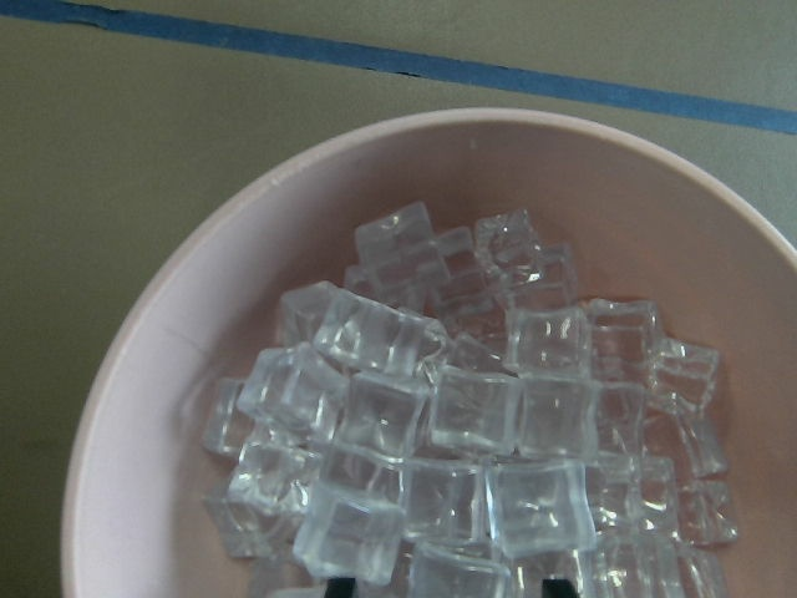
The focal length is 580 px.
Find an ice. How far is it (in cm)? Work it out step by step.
Pixel: (475, 405)
Edges: (431, 404), (516, 417)
Apparent size = sqrt((516 - 431)^2 + (417 - 404)^2) = 86 px
Real size ≈ 2.6 cm
Distance from the camera = focal length * real size / apparent size = 580 * 2.6 / 86 = 17.5 cm
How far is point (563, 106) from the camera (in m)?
0.247
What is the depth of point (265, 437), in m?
0.170
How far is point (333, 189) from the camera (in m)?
0.155
